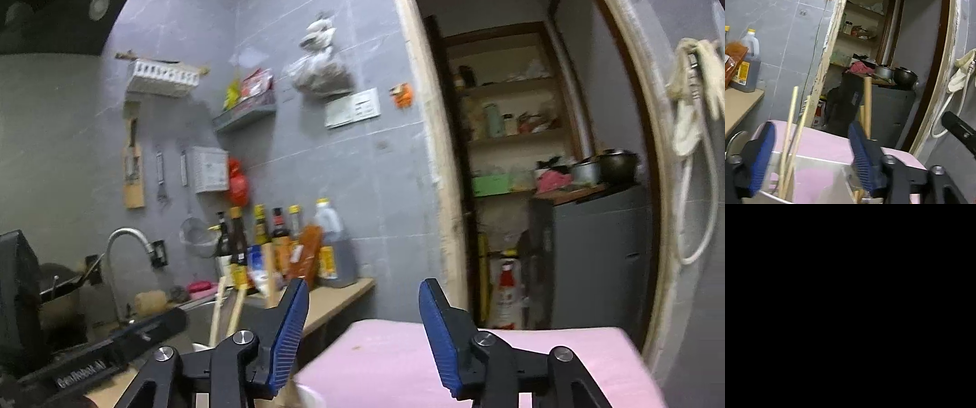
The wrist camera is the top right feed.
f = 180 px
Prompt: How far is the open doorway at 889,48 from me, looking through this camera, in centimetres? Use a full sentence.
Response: The open doorway at 889,48 has a depth from the camera of 200.4 centimetres.

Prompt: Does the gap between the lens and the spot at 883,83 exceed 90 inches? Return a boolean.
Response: false

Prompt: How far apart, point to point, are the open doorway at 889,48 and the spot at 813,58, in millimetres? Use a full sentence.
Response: The 3D distance between the open doorway at 889,48 and the spot at 813,58 comes to 1495 millimetres.

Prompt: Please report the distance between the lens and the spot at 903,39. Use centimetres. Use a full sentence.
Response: From the lens, the spot at 903,39 is about 174.5 centimetres away.

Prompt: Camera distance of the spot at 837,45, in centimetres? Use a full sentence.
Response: In this image, the depth of the spot at 837,45 is roughly 202.2 centimetres.

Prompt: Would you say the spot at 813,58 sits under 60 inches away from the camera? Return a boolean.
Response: true

